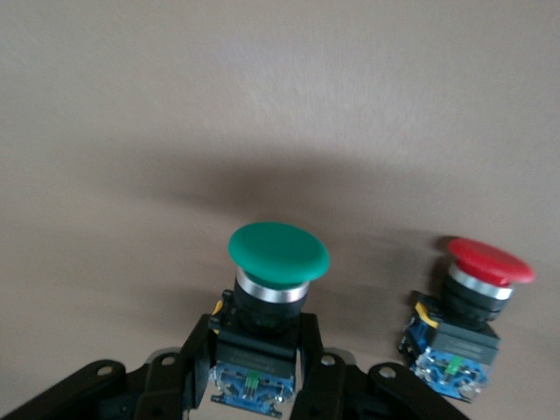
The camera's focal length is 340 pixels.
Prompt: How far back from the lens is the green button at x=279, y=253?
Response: 13.3 centimetres

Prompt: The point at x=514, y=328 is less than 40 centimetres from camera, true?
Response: yep

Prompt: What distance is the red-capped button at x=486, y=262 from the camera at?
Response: 16.1 centimetres

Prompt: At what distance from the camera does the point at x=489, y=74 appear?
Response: 16.7 centimetres

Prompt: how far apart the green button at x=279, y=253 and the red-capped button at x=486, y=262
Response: 10.3 centimetres

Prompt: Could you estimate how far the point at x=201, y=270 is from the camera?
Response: 19.9 centimetres

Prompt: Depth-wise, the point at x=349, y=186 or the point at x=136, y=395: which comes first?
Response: the point at x=136, y=395

